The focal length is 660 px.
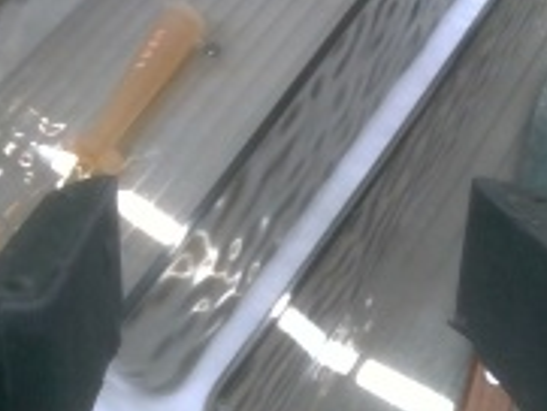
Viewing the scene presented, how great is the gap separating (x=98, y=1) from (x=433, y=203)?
18.1cm

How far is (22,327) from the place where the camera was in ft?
0.22

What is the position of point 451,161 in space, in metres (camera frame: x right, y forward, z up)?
(0.066, 0.248, 0.017)

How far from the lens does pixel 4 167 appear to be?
26.3 centimetres

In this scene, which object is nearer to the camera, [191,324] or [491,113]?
[191,324]

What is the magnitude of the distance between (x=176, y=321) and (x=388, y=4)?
4.75 inches

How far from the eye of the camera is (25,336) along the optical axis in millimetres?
67

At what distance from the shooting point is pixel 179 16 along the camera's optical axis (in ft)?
0.90

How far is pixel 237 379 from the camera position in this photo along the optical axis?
144 millimetres

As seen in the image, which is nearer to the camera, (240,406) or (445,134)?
(240,406)

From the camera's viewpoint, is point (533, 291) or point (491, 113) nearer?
point (533, 291)

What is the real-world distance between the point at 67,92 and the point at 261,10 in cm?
9.4

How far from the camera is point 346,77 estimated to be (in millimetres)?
211

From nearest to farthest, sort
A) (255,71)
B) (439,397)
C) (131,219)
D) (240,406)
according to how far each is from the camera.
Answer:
(240,406) → (439,397) → (131,219) → (255,71)

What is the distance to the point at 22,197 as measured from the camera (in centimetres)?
25.6

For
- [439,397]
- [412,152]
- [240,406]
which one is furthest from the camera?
[439,397]

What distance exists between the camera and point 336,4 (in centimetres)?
29.3

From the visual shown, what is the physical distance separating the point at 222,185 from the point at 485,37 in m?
0.09

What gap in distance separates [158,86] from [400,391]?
14.9 centimetres

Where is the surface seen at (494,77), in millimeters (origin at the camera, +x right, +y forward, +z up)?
(83, 253, 49)

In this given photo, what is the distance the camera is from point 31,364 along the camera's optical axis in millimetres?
68

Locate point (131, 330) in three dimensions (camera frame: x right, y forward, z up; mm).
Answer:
(-35, 162, -31)

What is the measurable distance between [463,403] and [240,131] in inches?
5.07
